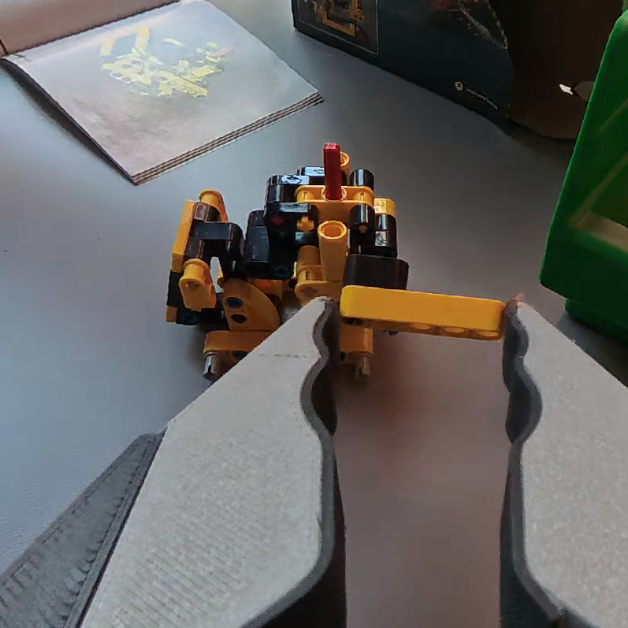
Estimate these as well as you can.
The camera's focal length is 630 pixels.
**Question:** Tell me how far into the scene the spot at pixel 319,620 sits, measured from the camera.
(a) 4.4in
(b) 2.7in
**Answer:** (b)

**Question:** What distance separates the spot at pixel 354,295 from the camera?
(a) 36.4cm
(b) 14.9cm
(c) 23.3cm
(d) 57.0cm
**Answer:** (b)

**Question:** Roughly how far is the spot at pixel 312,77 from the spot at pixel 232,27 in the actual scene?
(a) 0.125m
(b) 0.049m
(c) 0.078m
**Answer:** (b)

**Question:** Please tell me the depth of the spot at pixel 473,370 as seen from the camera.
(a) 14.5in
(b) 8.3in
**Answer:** (b)

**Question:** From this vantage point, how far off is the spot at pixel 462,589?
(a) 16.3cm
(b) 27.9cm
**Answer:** (a)

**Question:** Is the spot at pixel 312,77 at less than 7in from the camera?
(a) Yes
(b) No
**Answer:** (b)

